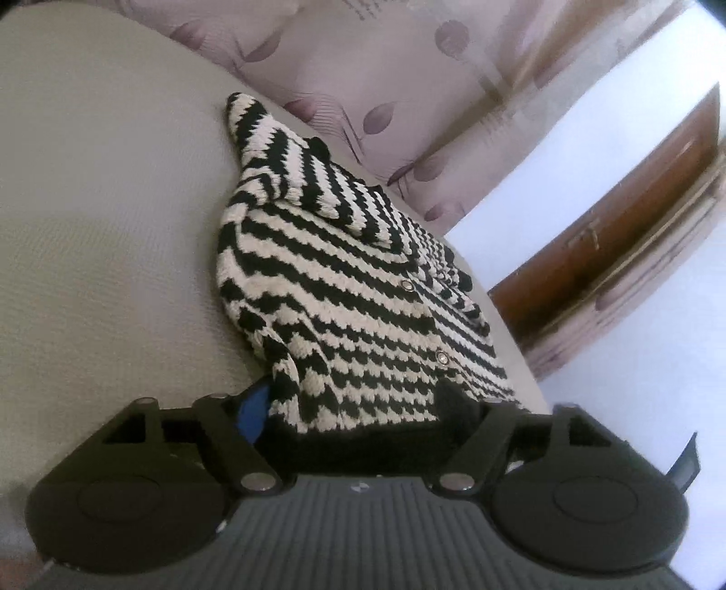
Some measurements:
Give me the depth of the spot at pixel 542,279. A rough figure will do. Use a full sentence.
Along the camera's viewing axis, the spot at pixel 542,279 is 119 centimeters out.
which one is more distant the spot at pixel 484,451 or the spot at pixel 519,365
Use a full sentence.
Comparing the spot at pixel 519,365 and the spot at pixel 484,451, the more distant object is the spot at pixel 519,365.
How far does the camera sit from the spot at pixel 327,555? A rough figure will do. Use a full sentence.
The depth of the spot at pixel 327,555 is 4 centimeters.
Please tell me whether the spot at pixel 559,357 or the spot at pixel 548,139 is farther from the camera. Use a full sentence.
Given the spot at pixel 559,357 and the spot at pixel 548,139, the farther one from the lens is the spot at pixel 559,357.
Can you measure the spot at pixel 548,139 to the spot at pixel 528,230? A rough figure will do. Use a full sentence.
A string stretched from the spot at pixel 548,139 to the spot at pixel 528,230 would measure 34 centimeters.
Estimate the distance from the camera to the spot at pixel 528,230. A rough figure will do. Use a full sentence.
From the viewpoint of this photo, the spot at pixel 528,230 is 97 centimeters away.
